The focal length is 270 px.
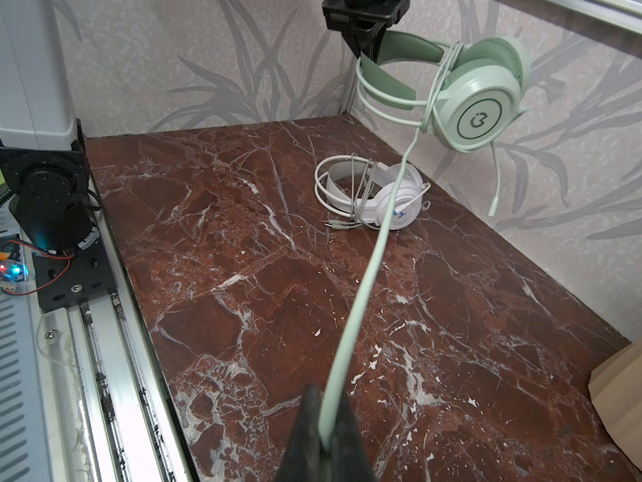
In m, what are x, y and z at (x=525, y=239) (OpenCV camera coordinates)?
(0.486, -0.003, 0.643)

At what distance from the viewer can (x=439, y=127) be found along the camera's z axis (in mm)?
350

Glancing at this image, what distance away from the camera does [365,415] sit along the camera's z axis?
1.051 ft

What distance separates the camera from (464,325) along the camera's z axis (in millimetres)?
444

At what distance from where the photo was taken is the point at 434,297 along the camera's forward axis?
18.41 inches

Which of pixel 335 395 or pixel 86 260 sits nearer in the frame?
pixel 335 395

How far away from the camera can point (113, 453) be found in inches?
9.80

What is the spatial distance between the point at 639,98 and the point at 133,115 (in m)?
0.96

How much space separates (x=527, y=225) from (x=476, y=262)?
7.57 inches

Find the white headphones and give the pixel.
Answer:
(383,196)

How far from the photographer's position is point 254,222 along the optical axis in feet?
1.57

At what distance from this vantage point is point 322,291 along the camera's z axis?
419 millimetres

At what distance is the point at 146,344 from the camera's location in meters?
0.32

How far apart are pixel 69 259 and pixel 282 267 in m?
0.27

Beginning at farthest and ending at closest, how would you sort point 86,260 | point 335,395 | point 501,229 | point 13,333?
point 501,229 > point 86,260 > point 13,333 > point 335,395

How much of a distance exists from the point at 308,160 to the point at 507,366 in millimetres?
533

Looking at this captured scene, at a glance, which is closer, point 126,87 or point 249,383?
point 249,383

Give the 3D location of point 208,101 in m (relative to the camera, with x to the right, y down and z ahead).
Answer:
(-0.280, -0.325, 0.676)
